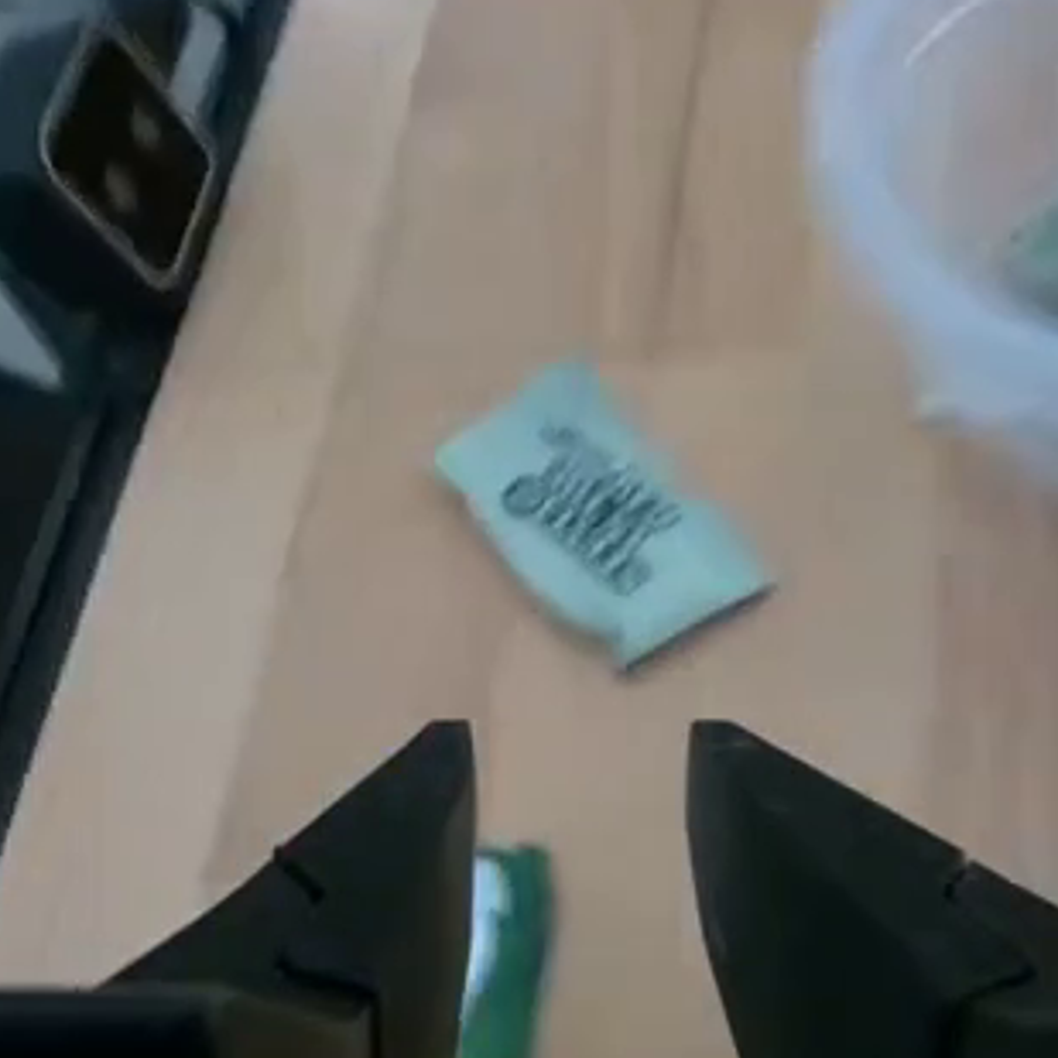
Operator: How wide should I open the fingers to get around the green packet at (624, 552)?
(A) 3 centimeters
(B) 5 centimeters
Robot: (A) 3 centimeters
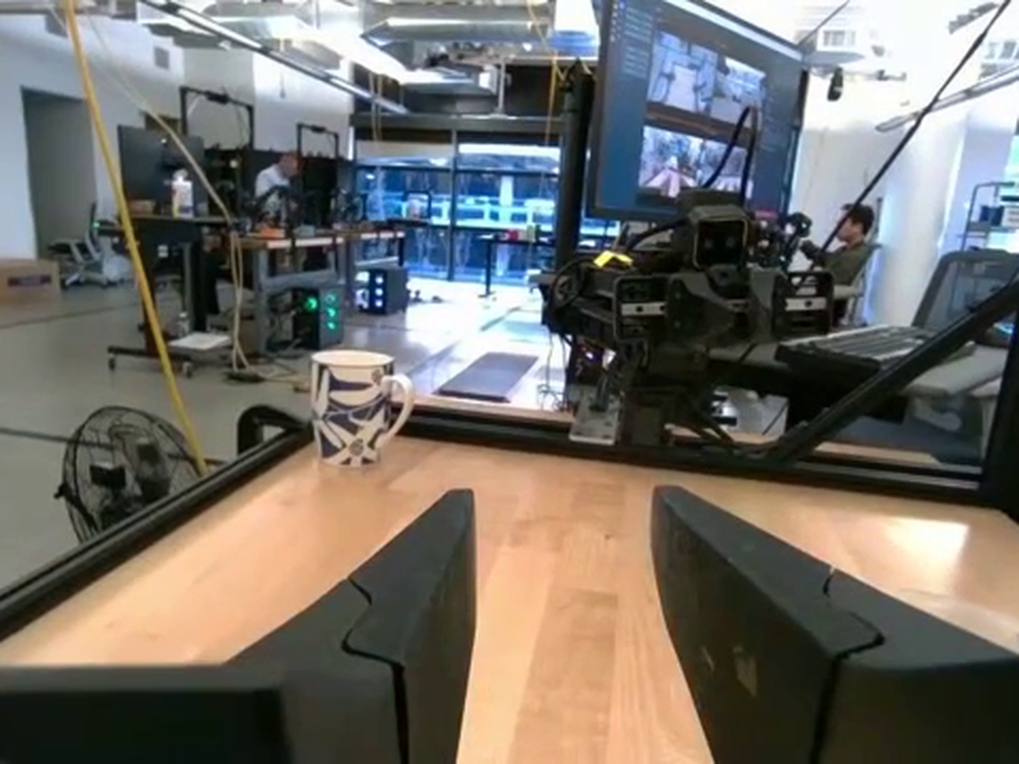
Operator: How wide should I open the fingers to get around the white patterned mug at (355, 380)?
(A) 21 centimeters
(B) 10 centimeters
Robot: (B) 10 centimeters
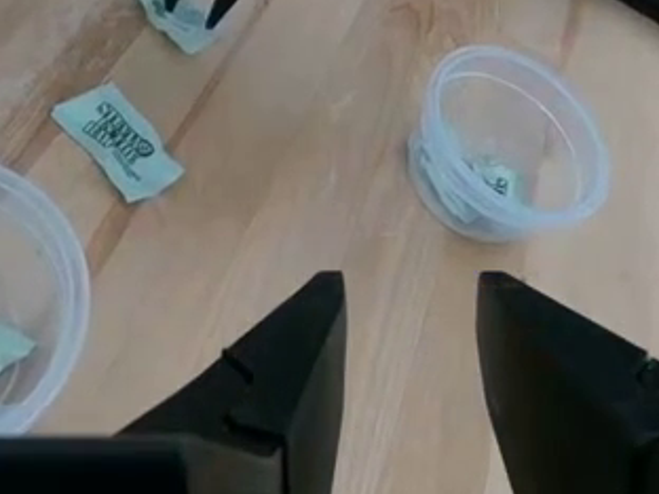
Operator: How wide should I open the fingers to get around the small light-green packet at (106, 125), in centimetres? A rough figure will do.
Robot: 3 centimeters
